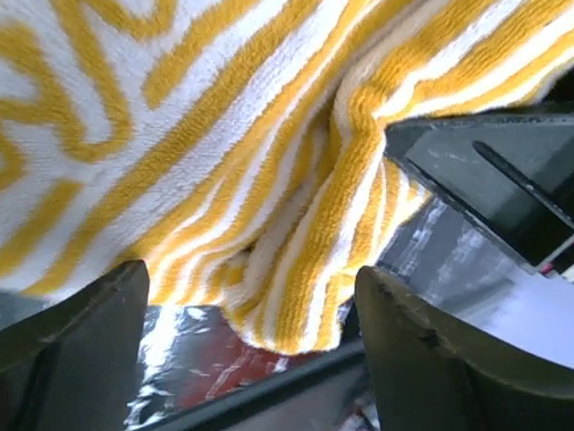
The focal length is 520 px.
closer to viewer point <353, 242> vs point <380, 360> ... point <380, 360>
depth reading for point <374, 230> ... 20.5 centimetres
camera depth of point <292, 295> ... 20.3 centimetres
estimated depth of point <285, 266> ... 20.4 centimetres
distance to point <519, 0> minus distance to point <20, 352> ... 8.4 centimetres
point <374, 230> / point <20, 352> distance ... 14.9 centimetres
